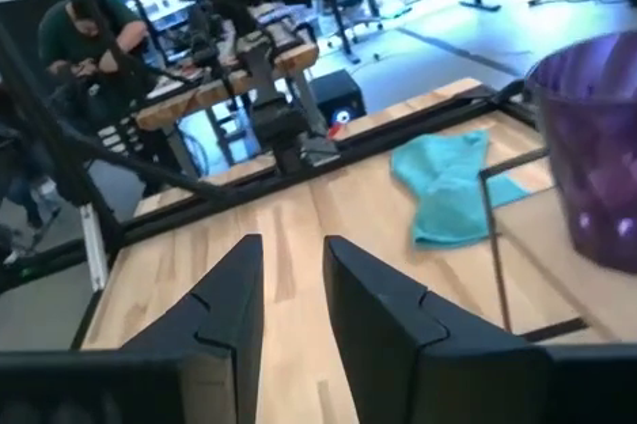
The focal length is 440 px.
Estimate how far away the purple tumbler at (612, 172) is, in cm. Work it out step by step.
True size: about 12.9 cm
Edge pixels: (612, 34), (612, 267)
Apparent size = 267 - 34 = 233 px
Distance = focal length * true size / apparent size = 440 * 12.9 / 233 = 24.4 cm
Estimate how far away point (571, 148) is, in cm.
23.0
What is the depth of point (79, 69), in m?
1.97
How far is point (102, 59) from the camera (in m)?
1.95
